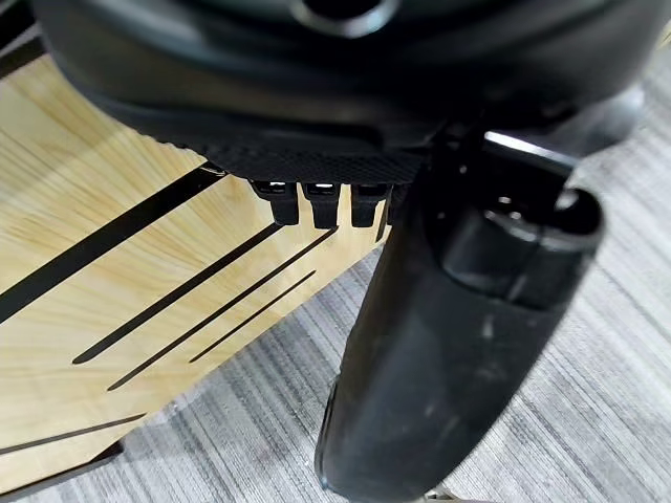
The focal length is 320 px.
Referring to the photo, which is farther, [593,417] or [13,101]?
[593,417]

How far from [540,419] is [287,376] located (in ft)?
1.447

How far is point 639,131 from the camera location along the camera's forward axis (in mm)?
716

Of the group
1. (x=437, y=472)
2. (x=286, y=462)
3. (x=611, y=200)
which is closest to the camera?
(x=437, y=472)

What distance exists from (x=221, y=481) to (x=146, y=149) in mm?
586

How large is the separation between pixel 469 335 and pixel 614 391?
69.9cm

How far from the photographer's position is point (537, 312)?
5.0 cm

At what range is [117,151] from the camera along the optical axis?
117 millimetres

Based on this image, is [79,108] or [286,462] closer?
[79,108]

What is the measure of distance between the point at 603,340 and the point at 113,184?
2.408 feet

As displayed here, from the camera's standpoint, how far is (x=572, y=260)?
46 mm

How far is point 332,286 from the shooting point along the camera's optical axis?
619 mm

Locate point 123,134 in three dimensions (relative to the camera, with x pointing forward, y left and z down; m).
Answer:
(0.113, 0.081, -0.046)

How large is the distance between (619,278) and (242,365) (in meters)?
0.730

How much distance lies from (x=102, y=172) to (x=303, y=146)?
106 mm

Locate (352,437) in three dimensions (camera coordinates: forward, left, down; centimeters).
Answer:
(7.7, 0.0, 4.2)

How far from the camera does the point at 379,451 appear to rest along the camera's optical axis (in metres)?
0.075

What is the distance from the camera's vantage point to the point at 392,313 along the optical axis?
60mm

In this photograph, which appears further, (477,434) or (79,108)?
(79,108)

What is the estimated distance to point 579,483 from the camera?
51.6 centimetres

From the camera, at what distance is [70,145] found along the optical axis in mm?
104

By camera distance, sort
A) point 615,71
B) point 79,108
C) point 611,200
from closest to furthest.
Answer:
point 615,71 < point 79,108 < point 611,200

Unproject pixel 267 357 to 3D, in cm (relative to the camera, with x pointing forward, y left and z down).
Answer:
(58.0, 15.4, 17.0)
